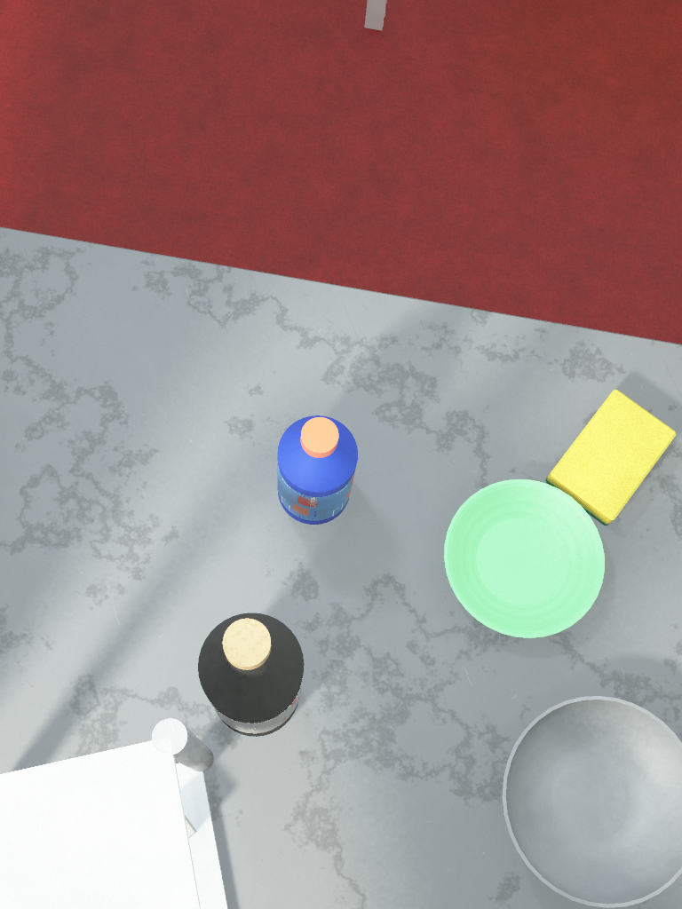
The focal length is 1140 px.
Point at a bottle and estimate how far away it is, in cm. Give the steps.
Pixel: (252, 673)
Opposite edges: (198, 665), (301, 682)
Apparent size = √((301 - 198)² + (682 - 665)²) = 104 px
Real size ≈ 7.4 cm
Distance = focal length · real size / apparent size = 1140 · 7.4 / 104 = 81.1 cm
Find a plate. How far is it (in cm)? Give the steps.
Pixel: (524, 558)
Opposite edges: (466, 500), (582, 616)
Apparent size = √((582 - 466)² + (616 - 500)²) = 164 px
Real size ≈ 14.4 cm
Distance = focal length · real size / apparent size = 1140 · 14.4 / 164 = 100.1 cm
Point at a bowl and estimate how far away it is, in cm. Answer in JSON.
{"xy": [597, 801], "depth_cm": 97.7}
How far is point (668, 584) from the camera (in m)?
1.042
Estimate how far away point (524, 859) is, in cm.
92.3
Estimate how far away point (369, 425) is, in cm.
107.4
